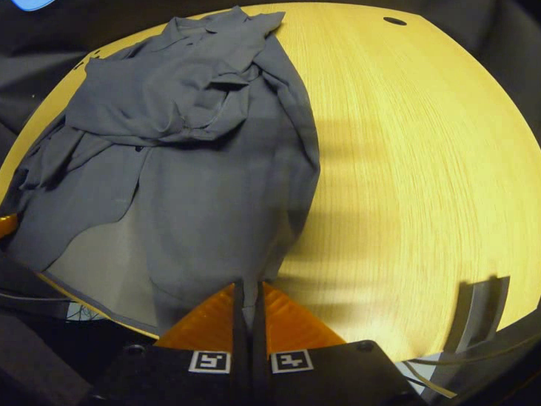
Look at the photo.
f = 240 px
Q1. Work out how far the bench near (434, 173) is from the camera's viewpoint.
A1. 19.0 centimeters

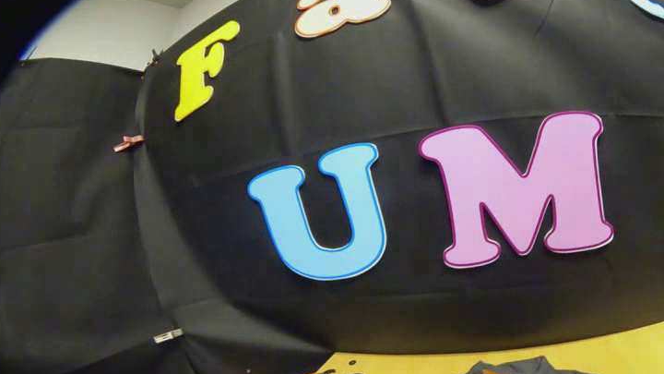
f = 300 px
Q2. Work out how far the wooden worktop near (639, 353) is from the camera's viewpoint.
A2. 27.2 centimeters

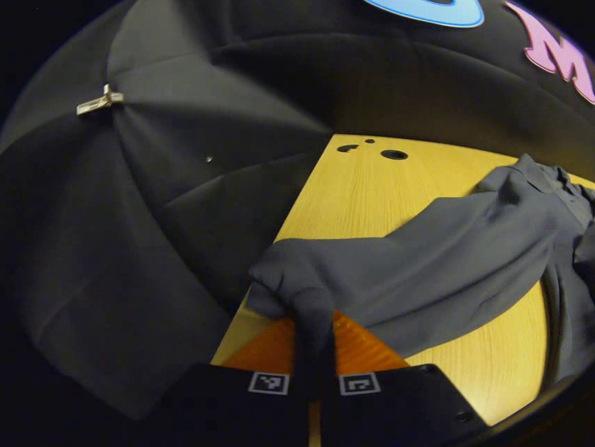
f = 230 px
Q3. Work out how far the counter near (359, 185) is from the camera's viewpoint.
A3. 29.8 centimeters

